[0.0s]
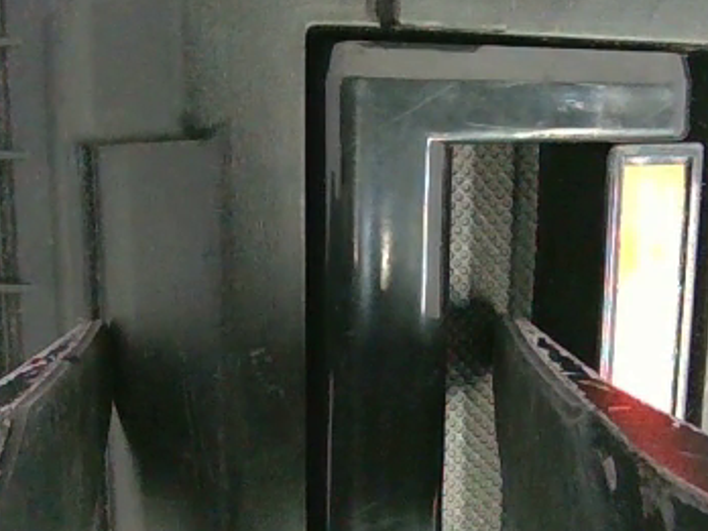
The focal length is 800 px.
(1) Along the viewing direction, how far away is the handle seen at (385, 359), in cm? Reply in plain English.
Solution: The depth is 11.8 cm.
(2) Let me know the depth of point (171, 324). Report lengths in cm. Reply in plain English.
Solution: Depth: 11.7 cm.
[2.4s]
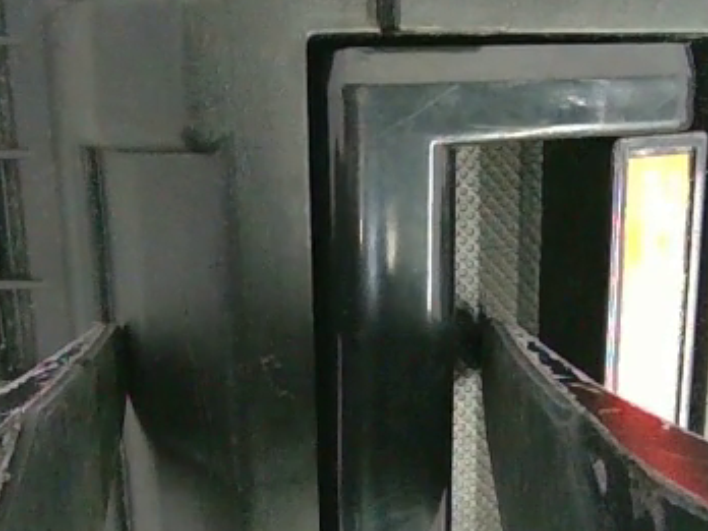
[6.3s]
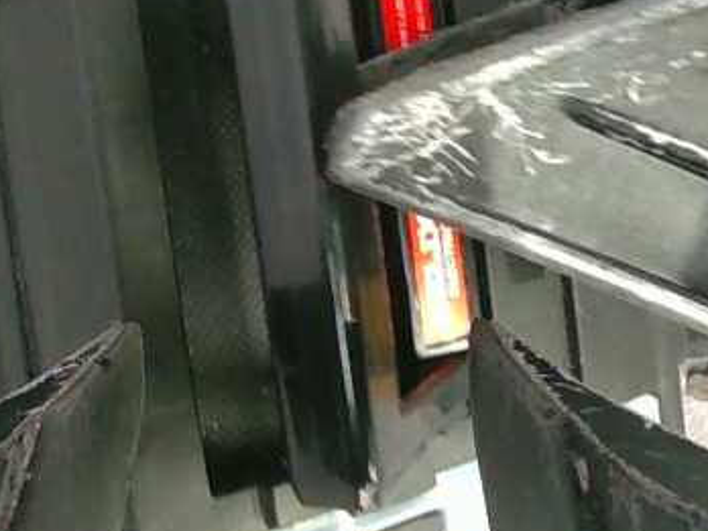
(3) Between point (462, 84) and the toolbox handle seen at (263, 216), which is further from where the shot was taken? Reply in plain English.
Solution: The toolbox handle seen at (263, 216) is further away.
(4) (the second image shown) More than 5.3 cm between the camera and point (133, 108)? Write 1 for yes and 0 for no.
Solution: 1
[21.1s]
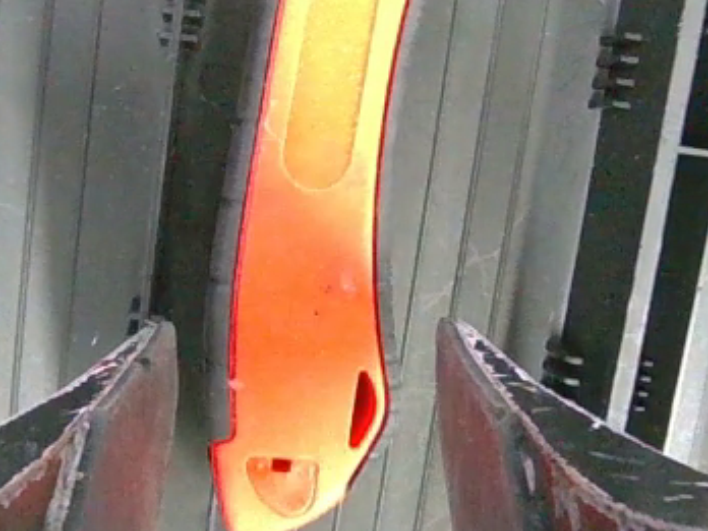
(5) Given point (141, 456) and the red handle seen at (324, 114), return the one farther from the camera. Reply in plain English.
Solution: The red handle seen at (324, 114) lies farther out.
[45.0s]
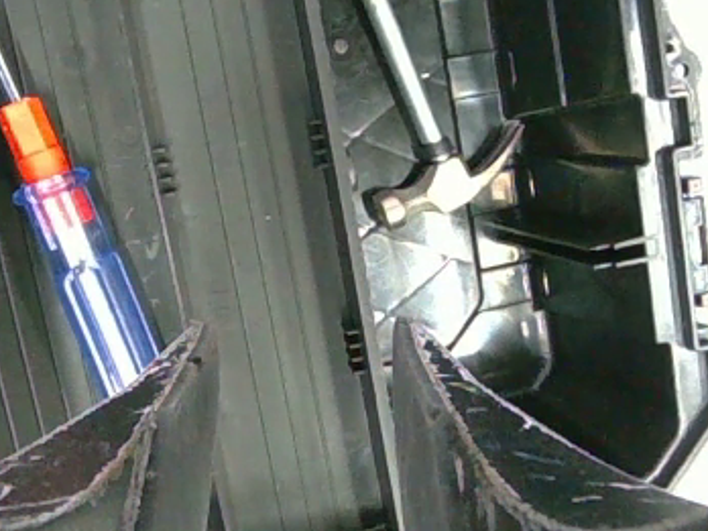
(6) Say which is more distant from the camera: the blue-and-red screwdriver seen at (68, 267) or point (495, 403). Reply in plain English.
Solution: I think the blue-and-red screwdriver seen at (68, 267).
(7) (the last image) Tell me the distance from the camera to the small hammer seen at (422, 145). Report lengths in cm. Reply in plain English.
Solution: I'd say 39.0 cm.
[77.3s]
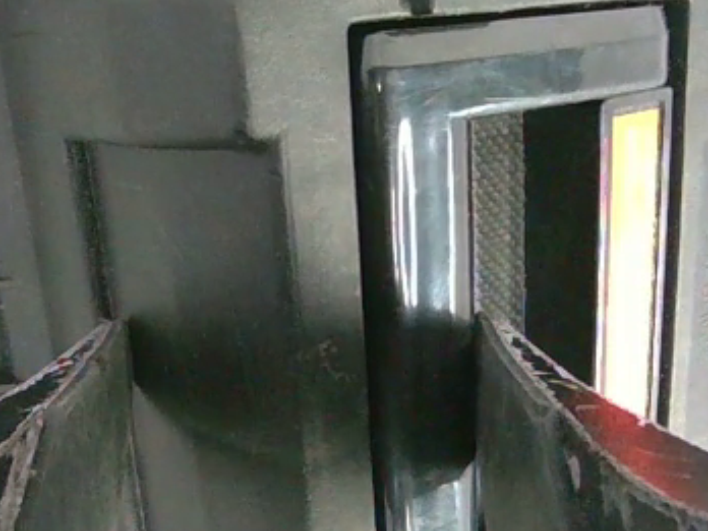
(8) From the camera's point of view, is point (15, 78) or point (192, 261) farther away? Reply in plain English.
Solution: Looks like point (15, 78).
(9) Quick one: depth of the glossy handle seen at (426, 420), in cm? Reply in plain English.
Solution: The glossy handle seen at (426, 420) sits about 13.3 cm away.
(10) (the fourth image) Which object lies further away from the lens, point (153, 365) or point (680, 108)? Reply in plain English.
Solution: Looks like point (680, 108).
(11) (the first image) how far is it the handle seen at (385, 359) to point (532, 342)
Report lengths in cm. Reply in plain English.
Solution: About 2.8 cm, straight-line.
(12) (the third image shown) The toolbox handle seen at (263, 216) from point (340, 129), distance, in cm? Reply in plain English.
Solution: Just about 2.7 cm.
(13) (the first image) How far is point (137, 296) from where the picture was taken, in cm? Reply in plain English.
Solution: I'd say 12.4 cm.
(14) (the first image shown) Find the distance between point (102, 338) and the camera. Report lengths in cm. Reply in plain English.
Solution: Roughly 13.5 cm.
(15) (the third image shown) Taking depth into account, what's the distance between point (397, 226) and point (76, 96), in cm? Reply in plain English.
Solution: Roughly 7.3 cm.
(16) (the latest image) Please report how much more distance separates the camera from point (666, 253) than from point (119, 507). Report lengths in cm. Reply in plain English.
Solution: Depth difference is 2.4 cm.
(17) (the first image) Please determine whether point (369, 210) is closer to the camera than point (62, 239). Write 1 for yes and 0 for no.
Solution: 1
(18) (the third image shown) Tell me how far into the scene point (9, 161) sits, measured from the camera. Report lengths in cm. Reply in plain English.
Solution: Looks like 17.5 cm.
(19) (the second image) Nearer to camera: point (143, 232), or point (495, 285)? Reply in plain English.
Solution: Point (143, 232) is nearer.
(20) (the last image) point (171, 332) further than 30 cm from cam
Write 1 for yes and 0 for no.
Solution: 0
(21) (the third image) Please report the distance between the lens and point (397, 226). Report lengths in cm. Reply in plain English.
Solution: Roughly 17.7 cm.
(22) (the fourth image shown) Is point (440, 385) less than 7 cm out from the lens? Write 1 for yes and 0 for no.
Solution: 0
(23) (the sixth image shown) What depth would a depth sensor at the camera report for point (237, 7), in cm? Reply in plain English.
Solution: It's roughly 10.4 cm from the lens.
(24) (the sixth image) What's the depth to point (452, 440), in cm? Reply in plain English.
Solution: Roughly 13.8 cm from the viewpoint.
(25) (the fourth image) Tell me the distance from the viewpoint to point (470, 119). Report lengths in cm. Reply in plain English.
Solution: Point (470, 119) sits about 17.4 cm away.
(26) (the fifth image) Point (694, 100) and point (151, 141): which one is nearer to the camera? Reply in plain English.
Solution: Point (151, 141) is closer to the camera.
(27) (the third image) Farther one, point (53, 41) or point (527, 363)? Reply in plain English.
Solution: It's point (53, 41).
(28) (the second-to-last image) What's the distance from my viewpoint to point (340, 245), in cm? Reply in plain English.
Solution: 26.3 cm, roughly.
